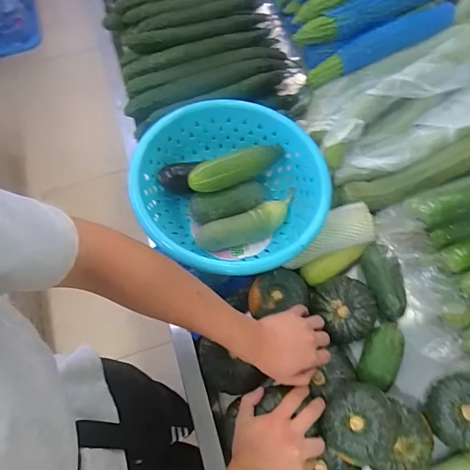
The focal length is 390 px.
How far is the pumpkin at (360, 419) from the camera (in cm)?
57.1
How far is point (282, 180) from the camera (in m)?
0.612
